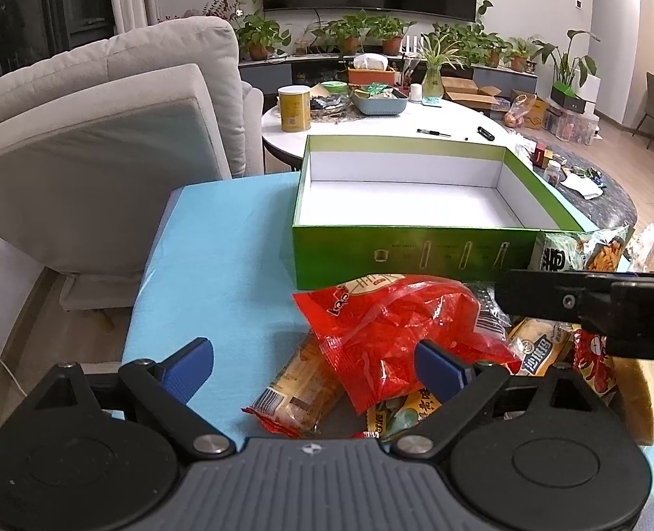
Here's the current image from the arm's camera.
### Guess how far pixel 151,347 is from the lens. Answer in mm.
around 254 millimeters

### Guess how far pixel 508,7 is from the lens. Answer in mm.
around 1915 millimeters

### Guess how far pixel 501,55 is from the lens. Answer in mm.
around 2066 millimeters

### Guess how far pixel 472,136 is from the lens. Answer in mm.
around 879 millimeters

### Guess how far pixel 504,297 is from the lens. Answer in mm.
around 113 millimeters

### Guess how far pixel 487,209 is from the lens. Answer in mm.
around 407 millimeters

